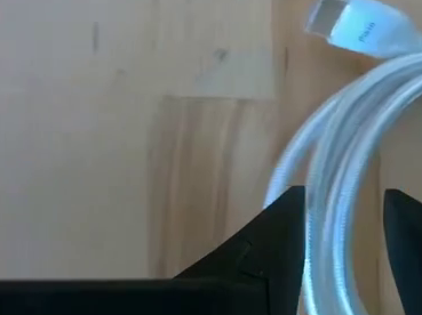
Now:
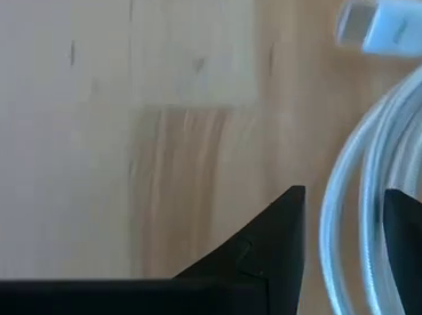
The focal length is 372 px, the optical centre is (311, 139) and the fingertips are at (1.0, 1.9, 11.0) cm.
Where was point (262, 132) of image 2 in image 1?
[278, 127]
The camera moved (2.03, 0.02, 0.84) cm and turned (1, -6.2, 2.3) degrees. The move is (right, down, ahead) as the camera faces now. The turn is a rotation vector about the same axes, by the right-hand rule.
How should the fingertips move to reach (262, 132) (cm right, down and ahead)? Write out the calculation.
Match in image 1: (278, 127)
Lens distortion: small
Without the rotation = (278, 127) rotated by (-1, 6.2, -2.3) degrees = (318, 134)
Shift in x = 318 − 262 = 56 px
Pixels from centre = 318 − 311 = 7 px
Depth = (focal length × move right − pixels from centre × move ahead) ÷ shift = (372 × 2.03 − 7 × 0.84) ÷ 56 = (755.16 − 5.88) ÷ 56 = 749.28 ÷ 56 = 13.4 cm
Right of the camera = (x − centre x) × depth ÷ focal length = (262 − 311) × 13.4 ÷ 372 = -1.8 cm
Down from the camera = (y − centre y) × depth ÷ focal length = (132 − 139) × 13.4 ÷ 372 = -0.3 cm
Offset = (right, down, depth) − fingertips = (-1.8, -0.3, 13.4) − (1.0, 1.9, 11.0) = (-2.8, -2.2, 2.4) cm
Would closing now pinch that exact spot? no
